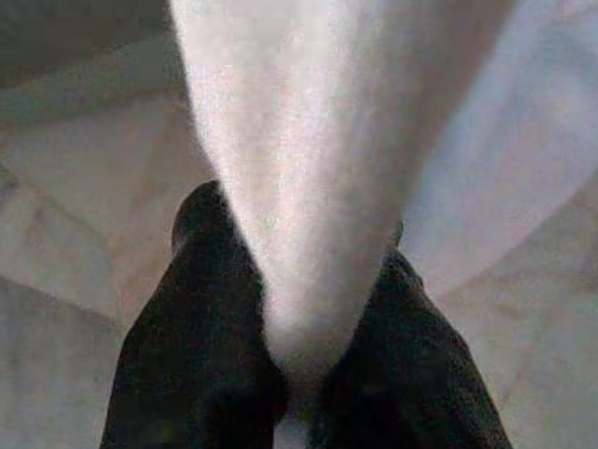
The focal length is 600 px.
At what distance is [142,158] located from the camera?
0.77m

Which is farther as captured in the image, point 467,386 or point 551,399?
point 551,399

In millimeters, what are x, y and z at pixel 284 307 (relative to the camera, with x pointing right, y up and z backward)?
(-2, -8, -62)

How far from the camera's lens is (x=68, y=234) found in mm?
785

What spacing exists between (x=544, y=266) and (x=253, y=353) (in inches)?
24.53

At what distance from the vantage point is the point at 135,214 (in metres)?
0.77

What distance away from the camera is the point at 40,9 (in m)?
0.44

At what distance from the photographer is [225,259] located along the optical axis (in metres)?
0.06

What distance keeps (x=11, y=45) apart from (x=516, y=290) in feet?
1.75

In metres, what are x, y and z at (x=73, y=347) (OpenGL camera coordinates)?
(-0.299, -0.163, -0.775)

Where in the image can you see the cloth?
[321, 124]

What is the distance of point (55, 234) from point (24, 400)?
22.7 cm

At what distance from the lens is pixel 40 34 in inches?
18.30

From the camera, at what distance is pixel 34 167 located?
80.8 cm

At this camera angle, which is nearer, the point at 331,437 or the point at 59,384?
the point at 331,437

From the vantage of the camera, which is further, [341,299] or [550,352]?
[550,352]

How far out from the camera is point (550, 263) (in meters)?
0.63
